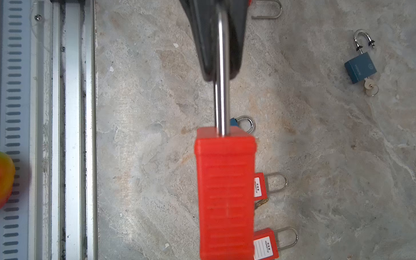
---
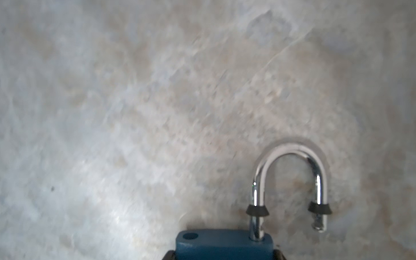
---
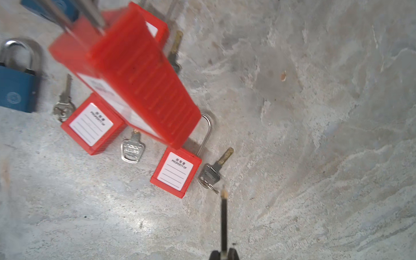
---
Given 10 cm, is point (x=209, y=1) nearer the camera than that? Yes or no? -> No.
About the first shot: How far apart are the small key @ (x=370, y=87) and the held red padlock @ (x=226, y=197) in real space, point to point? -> 41.4 cm.
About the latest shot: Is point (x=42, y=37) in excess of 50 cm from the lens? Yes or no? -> No.
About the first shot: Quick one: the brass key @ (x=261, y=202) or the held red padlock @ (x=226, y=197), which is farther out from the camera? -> The brass key.
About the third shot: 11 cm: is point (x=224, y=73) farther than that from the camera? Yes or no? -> Yes.
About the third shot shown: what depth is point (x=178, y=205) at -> 22.1 cm.
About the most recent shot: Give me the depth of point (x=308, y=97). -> 23.4 cm.
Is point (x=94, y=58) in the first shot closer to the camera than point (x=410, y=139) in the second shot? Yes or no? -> No.
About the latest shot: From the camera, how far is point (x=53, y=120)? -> 21.3 cm.
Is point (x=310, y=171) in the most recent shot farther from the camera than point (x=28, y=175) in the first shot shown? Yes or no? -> No.
